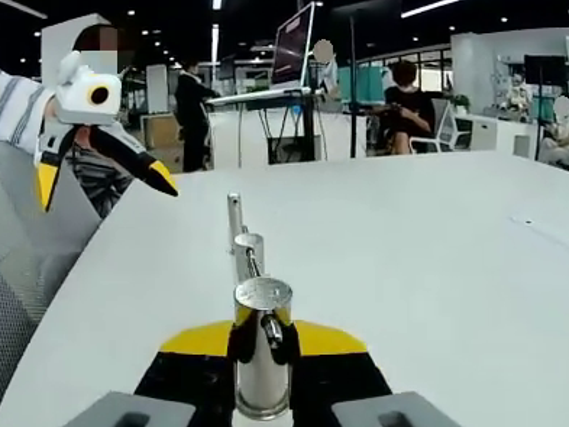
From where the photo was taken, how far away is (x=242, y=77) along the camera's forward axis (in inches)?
191.96

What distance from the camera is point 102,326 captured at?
0.195m

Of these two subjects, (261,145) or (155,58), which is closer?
(261,145)

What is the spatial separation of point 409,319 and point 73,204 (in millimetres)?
425

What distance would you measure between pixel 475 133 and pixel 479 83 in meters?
2.689

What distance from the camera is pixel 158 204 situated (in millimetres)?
461

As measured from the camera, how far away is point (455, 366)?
159mm

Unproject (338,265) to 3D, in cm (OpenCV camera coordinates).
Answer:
(5.2, 5.1, 29.2)

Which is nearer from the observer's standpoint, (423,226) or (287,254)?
(287,254)

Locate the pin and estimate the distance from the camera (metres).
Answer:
(264, 353), 0.103 metres

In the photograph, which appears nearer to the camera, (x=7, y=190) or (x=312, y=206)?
(x=7, y=190)

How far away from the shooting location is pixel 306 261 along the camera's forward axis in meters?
0.302

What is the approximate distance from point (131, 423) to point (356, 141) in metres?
2.345

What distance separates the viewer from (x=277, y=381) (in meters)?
0.108

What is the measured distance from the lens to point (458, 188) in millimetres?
514

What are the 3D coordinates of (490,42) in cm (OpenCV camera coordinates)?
(400.1, -302.0, 412.7)

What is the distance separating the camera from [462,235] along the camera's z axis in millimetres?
335

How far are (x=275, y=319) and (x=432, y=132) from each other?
250.7 cm
